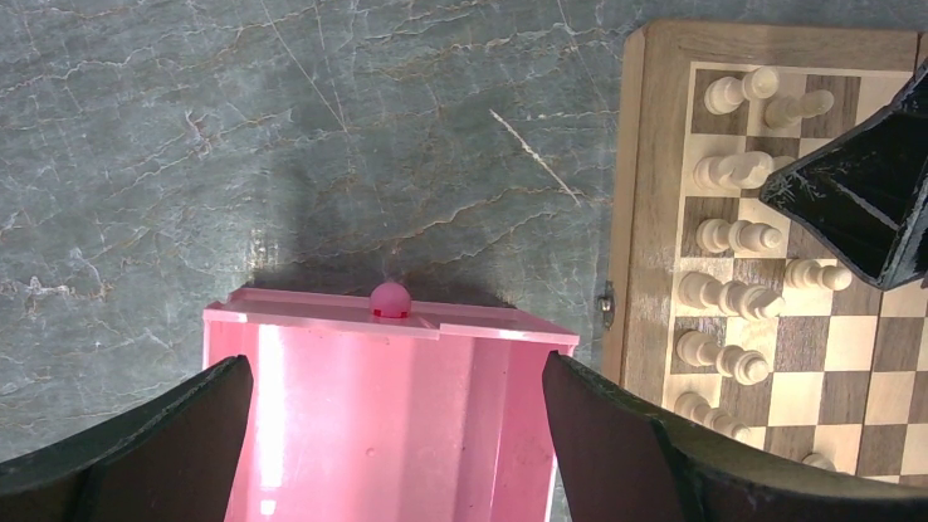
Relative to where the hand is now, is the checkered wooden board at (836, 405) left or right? Right, as far as I can tell.
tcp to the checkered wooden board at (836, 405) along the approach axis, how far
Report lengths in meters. Looks like 0.062 meters.
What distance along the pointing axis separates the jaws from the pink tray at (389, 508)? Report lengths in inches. Estimated 0.8 inches.
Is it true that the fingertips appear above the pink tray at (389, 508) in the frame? Yes.
